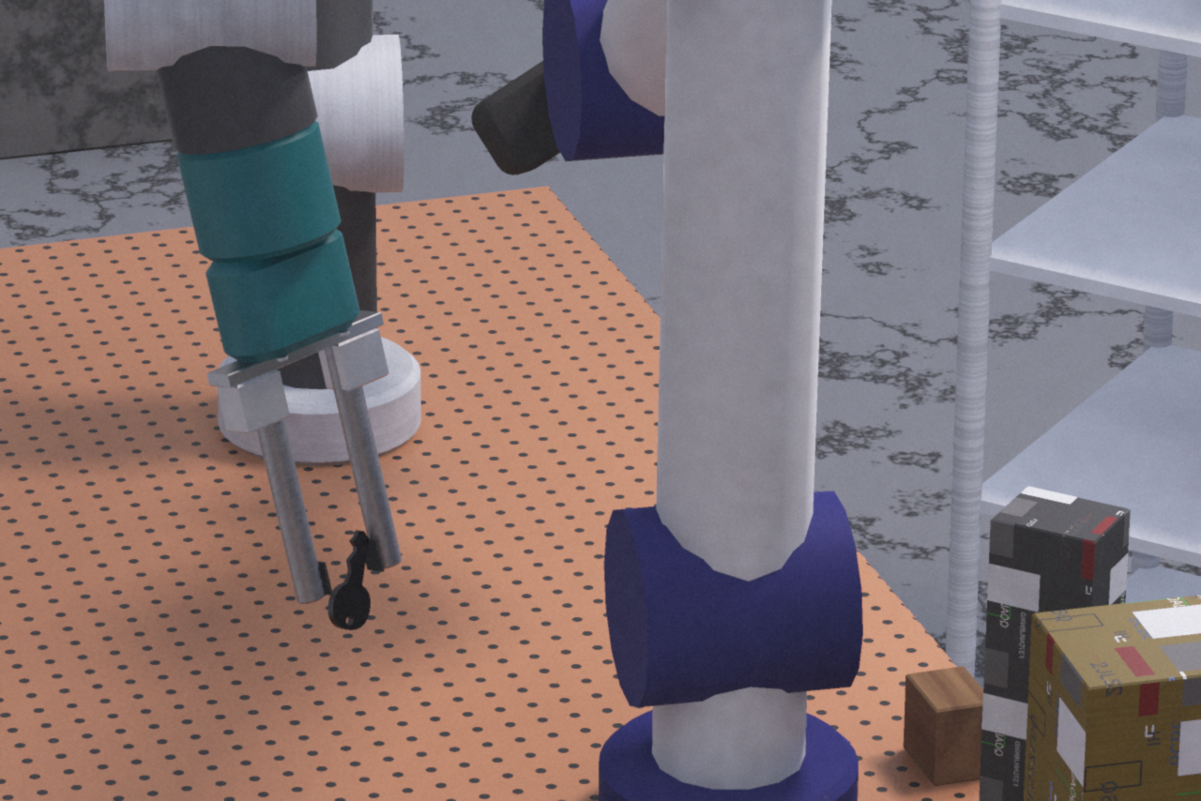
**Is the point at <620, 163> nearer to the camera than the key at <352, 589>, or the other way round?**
The key at <352, 589>.

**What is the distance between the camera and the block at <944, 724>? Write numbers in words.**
Two hundred thirty-four centimetres.

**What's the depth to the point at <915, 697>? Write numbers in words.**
Two hundred thirty-six centimetres.

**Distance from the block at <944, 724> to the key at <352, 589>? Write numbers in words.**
Twenty-nine centimetres.

